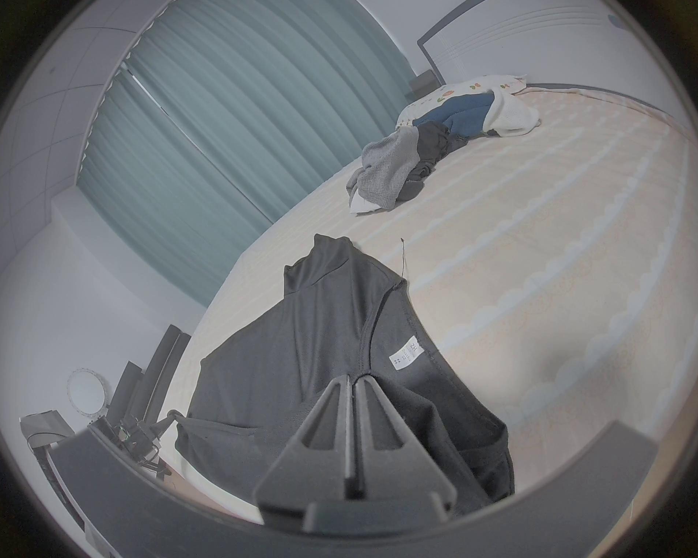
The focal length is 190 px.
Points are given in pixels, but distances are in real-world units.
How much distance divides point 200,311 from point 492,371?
2890 millimetres

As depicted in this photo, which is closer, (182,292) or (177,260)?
(177,260)

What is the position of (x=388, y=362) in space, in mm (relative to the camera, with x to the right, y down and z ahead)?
(37, 78, 167)

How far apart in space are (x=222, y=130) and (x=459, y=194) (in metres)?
1.737

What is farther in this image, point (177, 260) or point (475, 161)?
point (177, 260)

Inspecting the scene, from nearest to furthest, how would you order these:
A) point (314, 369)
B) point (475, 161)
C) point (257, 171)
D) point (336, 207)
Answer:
point (314, 369)
point (475, 161)
point (336, 207)
point (257, 171)

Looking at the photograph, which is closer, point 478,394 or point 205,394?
point 478,394

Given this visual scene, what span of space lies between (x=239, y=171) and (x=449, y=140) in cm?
157.3

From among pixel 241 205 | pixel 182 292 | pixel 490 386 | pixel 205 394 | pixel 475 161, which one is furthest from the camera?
pixel 182 292

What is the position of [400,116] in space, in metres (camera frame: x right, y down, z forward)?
(0.311, -0.973, 0.896)

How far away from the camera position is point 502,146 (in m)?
0.258

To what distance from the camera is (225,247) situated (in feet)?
5.622

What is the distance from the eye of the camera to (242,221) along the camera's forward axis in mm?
1568

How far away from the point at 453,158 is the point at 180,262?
101.51 inches

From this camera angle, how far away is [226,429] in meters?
0.210

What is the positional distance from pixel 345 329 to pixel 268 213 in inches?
64.47

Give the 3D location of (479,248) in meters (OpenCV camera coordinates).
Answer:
(0.144, -0.034, 0.182)

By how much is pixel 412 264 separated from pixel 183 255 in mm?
2424

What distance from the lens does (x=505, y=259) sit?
154 millimetres

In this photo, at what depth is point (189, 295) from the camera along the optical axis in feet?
6.677

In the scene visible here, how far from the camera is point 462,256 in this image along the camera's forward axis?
0.191 m

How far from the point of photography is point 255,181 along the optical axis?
4.477 feet

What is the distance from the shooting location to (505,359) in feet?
0.355
